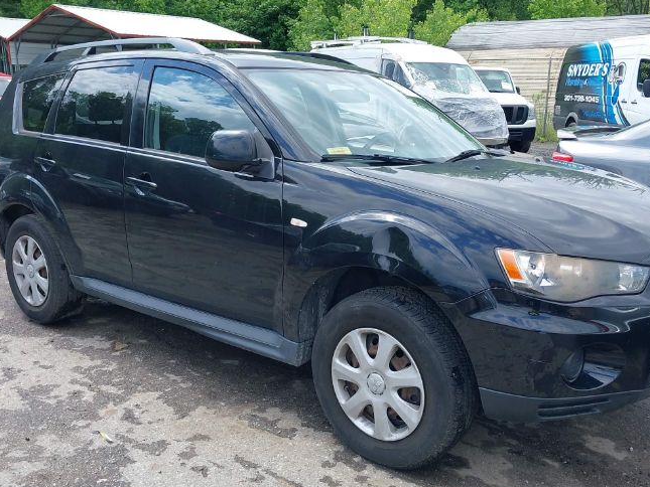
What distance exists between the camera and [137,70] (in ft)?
14.1

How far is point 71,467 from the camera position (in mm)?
3254

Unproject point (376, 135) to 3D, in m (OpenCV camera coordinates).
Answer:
(0.27, -0.57, 3.88)

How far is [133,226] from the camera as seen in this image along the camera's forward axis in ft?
13.6

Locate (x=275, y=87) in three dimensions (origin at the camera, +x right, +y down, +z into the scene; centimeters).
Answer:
(-25, -81, 385)

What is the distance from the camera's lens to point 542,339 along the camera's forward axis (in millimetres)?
2691

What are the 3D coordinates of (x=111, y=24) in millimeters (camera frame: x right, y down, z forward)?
(-6387, -6563, 22440)

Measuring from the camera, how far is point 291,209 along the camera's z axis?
3390 mm

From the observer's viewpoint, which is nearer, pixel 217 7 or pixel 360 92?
pixel 360 92

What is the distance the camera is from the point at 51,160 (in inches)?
185

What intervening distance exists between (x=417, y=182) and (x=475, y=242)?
51cm

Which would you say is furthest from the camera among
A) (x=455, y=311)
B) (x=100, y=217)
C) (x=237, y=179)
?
(x=100, y=217)

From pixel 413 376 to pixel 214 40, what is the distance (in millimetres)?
23038

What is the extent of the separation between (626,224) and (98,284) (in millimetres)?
3051

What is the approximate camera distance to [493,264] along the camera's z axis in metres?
2.78

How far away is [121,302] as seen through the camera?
14.4 ft

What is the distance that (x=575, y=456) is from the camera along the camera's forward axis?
130 inches

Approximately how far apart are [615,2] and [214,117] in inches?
1681

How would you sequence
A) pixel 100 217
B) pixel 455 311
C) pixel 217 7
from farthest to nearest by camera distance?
pixel 217 7, pixel 100 217, pixel 455 311

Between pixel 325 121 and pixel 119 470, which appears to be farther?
pixel 325 121

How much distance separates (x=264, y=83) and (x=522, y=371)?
6.59 ft

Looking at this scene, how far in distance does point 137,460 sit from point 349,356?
1047mm

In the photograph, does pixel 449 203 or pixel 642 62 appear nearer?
pixel 449 203
